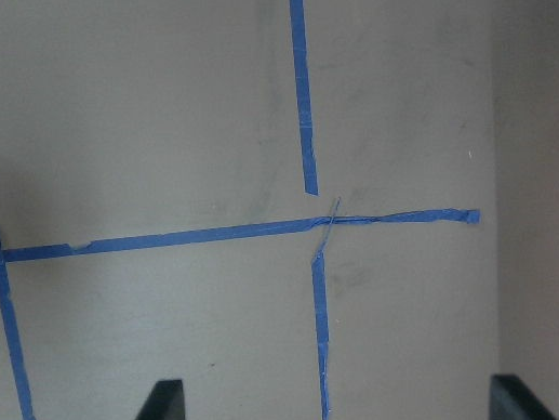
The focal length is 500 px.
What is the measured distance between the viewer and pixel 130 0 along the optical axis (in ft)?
1.184

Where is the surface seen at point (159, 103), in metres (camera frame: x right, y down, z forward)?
(-0.089, -0.079, 0.375)

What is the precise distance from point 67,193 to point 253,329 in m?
0.179

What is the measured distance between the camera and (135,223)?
389 millimetres

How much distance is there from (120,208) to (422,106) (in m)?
0.245

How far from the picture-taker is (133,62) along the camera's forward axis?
14.51 inches

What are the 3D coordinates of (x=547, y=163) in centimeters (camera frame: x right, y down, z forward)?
(21.7, -3.7, 40.0)

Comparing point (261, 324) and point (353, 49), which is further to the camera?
point (261, 324)

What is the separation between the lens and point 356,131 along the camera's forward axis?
387 mm

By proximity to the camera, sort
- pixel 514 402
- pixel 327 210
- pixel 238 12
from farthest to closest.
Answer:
pixel 327 210 > pixel 238 12 > pixel 514 402

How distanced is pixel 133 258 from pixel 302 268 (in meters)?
0.132

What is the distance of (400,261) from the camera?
40.7cm

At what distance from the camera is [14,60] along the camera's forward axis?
36.4 cm

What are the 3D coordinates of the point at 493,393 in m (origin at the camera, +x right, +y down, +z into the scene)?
(0.061, 0.052, 0.141)

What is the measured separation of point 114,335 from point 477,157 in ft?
1.056

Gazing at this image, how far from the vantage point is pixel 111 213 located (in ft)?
1.269

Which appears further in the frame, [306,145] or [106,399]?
[106,399]

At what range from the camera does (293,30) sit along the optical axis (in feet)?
1.217

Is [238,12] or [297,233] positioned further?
[297,233]

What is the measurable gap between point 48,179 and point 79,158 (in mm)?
28

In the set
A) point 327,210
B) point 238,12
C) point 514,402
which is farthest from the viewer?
point 327,210

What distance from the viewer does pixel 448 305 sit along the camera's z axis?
416 millimetres

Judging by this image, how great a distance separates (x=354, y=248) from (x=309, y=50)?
157 mm
